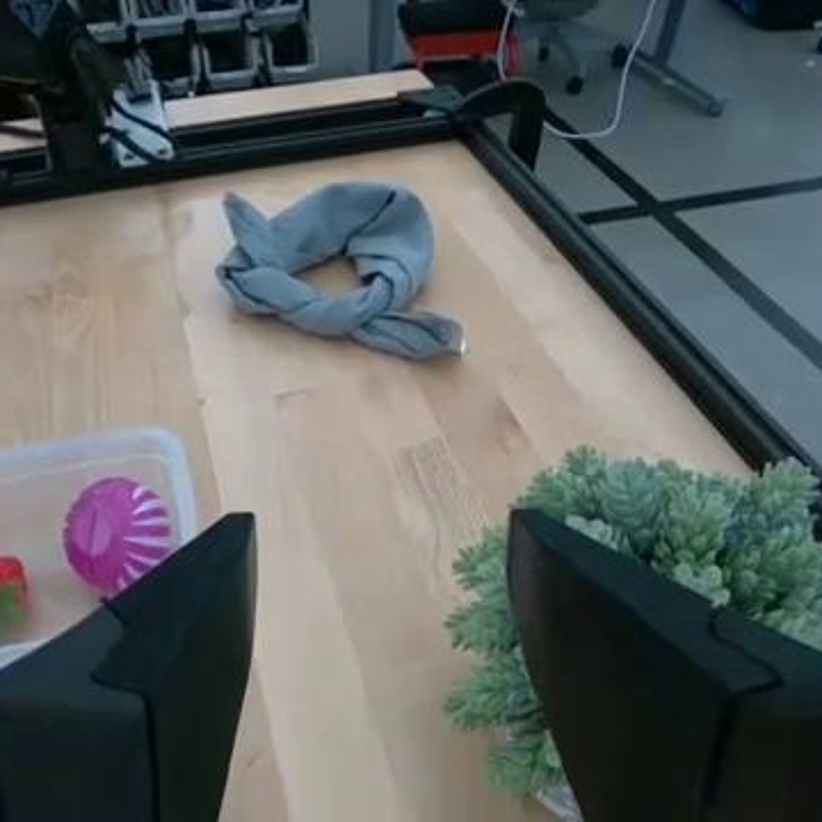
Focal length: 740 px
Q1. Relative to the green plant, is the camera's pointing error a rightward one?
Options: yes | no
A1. no

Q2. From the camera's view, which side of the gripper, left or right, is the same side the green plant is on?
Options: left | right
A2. right

